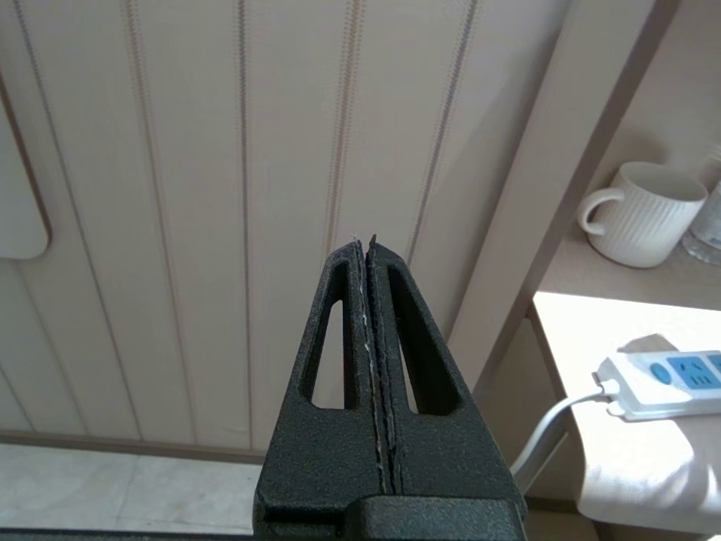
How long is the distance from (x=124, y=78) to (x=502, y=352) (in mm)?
532

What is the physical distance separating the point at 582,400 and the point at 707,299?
0.24 m

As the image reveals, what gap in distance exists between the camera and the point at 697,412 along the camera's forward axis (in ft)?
1.38

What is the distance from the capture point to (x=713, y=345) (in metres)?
0.50

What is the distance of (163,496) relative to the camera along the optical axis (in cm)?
96.7

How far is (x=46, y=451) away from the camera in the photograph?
1004mm

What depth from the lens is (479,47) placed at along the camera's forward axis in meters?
0.54

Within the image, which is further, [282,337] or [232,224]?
[282,337]

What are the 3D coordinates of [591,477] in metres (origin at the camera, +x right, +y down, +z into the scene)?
(0.176, 0.159, 0.389)

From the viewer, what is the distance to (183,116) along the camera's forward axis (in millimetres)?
577

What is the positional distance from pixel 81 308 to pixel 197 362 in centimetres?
21.2

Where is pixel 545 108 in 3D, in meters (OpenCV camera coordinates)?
(0.185, -0.164, 0.514)

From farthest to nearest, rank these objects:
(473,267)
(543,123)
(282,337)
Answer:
1. (282,337)
2. (473,267)
3. (543,123)

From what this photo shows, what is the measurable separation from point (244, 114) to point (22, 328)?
576 mm

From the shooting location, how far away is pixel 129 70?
54.1 centimetres

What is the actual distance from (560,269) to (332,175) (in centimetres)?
29.2

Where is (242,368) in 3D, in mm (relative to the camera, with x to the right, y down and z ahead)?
(-214, 176, 866)

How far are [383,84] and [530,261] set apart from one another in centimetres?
25.4

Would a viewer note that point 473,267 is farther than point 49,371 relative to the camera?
No

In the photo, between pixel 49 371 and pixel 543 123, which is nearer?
pixel 543 123

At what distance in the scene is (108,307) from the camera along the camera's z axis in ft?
2.52

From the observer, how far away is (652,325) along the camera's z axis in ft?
1.68

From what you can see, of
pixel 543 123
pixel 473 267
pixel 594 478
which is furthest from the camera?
pixel 473 267
